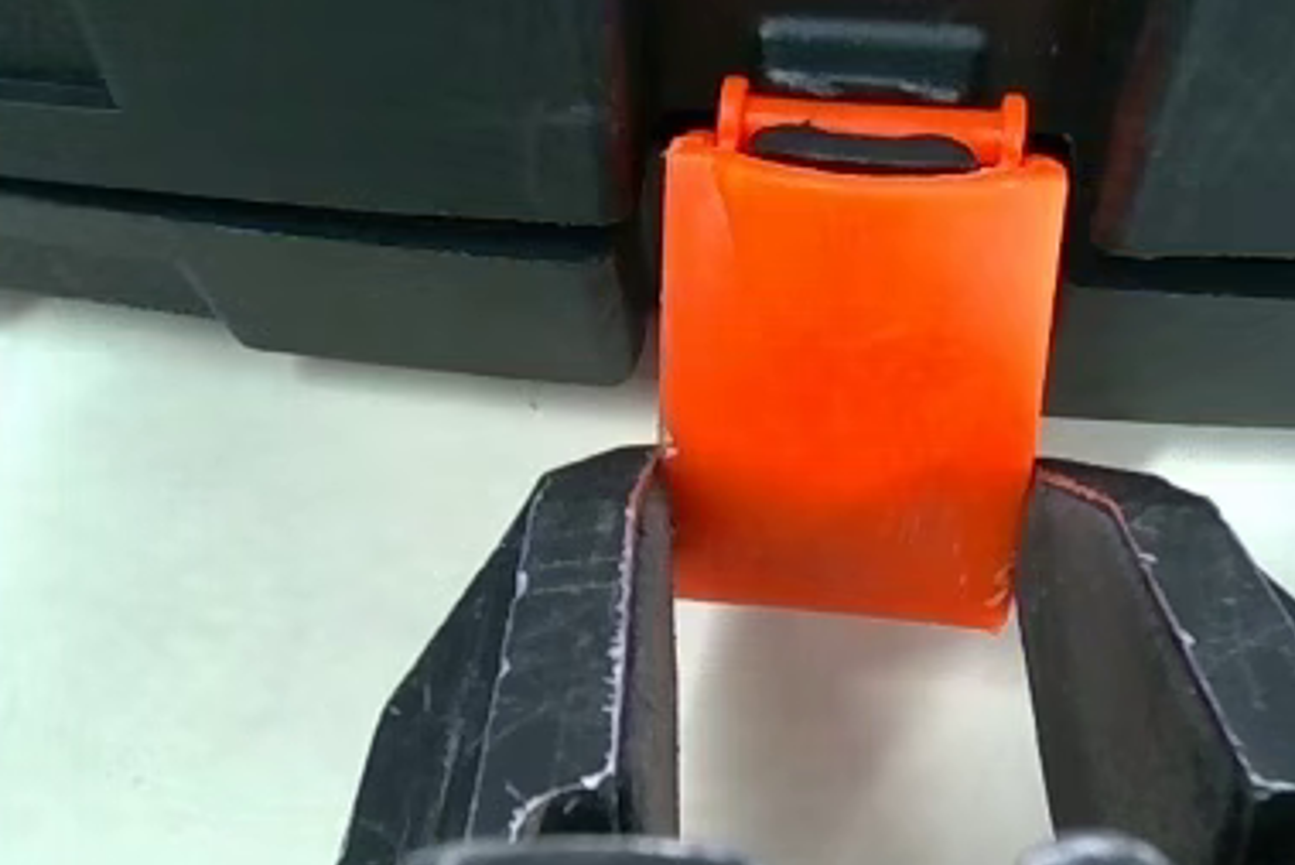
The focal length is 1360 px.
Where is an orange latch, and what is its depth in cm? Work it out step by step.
Location: (845, 370)
Edges: (823, 612), (874, 101)
Size in pixels = sqrt((874 - 823)^2 + (612 - 101)^2) = 514 px
Real size ≈ 3.7 cm
Distance = focal length * real size / size in pixels = 1360 * 3.7 / 514 = 9.8 cm
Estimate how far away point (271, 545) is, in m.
0.13
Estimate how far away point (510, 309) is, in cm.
11.7
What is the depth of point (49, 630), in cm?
12.6
